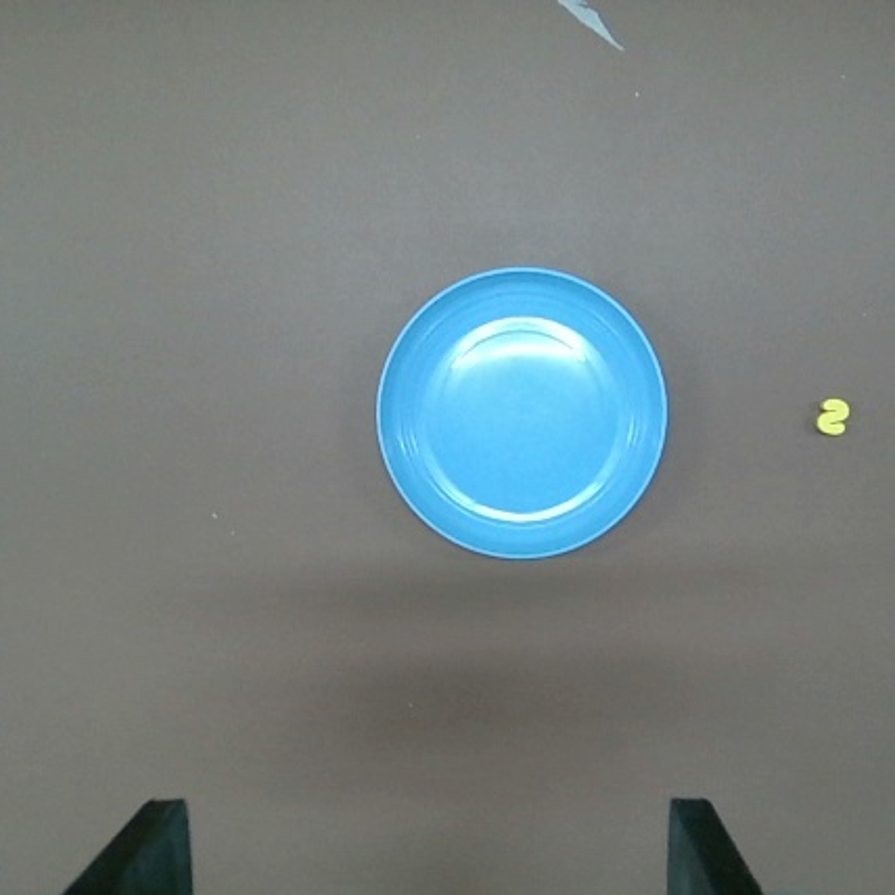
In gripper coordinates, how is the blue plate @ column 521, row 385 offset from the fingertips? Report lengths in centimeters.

right: 3.6 / up: 11.4 / forward: 41.4

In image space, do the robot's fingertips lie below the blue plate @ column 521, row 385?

yes

